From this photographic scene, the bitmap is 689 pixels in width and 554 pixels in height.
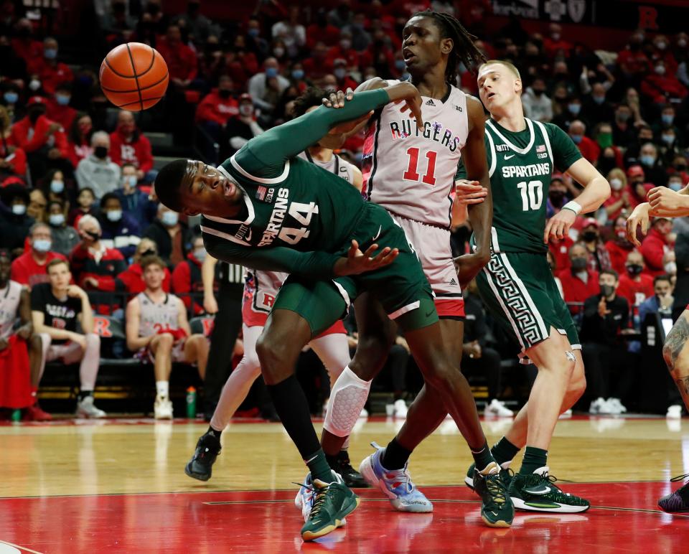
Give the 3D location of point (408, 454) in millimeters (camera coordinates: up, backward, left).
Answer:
(-810, -4578, -290)

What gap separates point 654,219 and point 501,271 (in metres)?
10.9

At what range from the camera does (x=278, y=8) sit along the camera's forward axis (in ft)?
62.4

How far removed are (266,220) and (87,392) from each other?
22.6 ft

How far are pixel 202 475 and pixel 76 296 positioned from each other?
18.7ft

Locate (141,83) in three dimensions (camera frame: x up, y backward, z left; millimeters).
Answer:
(1120, -5812, 1178)

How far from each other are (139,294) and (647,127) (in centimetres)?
1168

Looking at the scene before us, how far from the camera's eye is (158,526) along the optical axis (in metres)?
3.91

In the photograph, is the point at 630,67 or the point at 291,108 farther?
the point at 630,67

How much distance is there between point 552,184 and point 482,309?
393 centimetres

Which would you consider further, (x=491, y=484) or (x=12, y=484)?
(x=12, y=484)

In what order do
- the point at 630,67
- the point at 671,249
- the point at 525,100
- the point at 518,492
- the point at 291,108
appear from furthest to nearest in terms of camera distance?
the point at 630,67 → the point at 525,100 → the point at 671,249 → the point at 291,108 → the point at 518,492

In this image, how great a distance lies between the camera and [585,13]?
79.6ft

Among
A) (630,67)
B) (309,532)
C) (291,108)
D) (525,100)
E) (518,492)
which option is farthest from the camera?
(630,67)

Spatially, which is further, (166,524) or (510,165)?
(510,165)

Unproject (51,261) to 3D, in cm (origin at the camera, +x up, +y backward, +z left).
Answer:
(16, -1045, 305)

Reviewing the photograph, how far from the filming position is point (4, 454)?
6.62m

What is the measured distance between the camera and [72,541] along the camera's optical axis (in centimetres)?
353

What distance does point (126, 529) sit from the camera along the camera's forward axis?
3.81 metres

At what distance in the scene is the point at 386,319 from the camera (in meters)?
4.48

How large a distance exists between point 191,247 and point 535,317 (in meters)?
7.88

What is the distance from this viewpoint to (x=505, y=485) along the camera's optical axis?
14.4 feet

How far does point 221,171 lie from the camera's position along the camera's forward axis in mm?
3887
